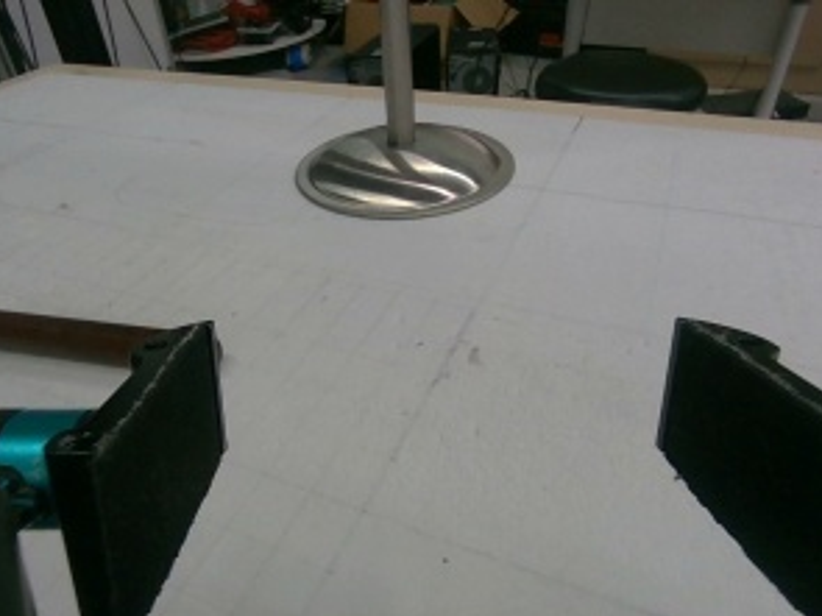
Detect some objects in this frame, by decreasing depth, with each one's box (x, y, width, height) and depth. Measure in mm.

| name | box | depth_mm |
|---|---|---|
| silver metal stand | [752, 0, 59, 120] | 1590 |
| black round stool | [535, 50, 173, 61] | 1127 |
| silver metal stand | [295, 0, 218, 220] | 389 |

